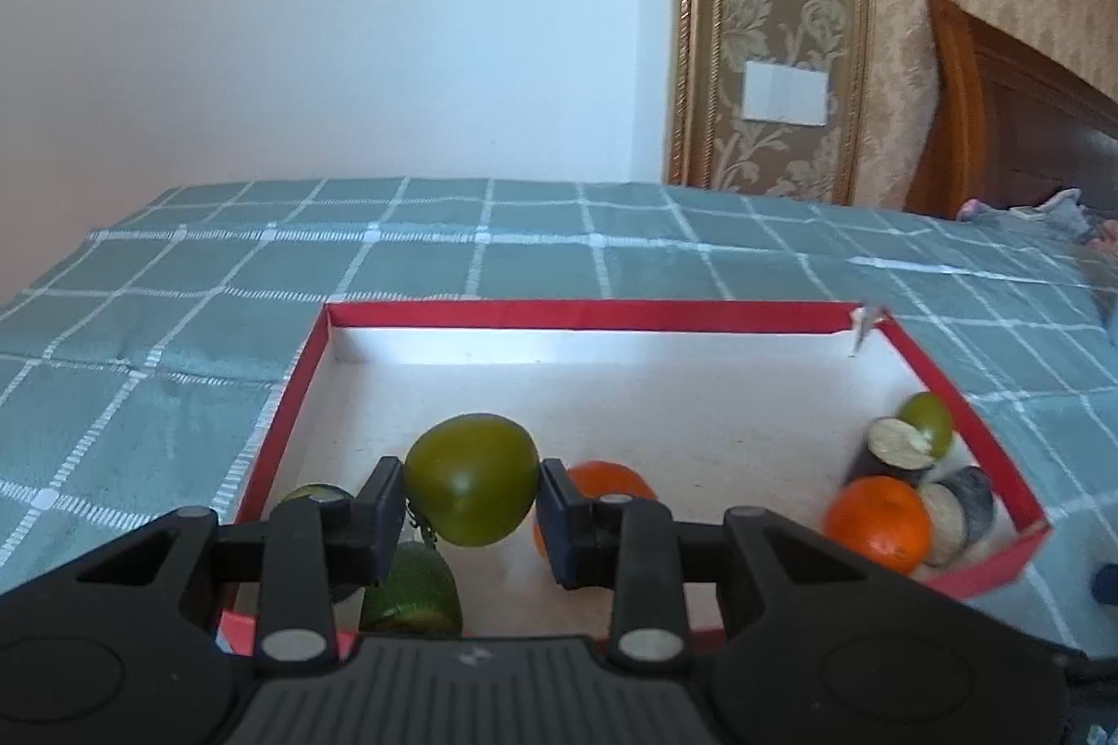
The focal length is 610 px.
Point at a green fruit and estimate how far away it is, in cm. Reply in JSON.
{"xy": [469, 471], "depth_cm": 12.9}
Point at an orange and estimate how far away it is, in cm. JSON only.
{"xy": [877, 519], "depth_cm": 17.8}
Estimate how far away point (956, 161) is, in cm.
85.2
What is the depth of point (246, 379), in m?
0.32
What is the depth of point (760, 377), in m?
0.31
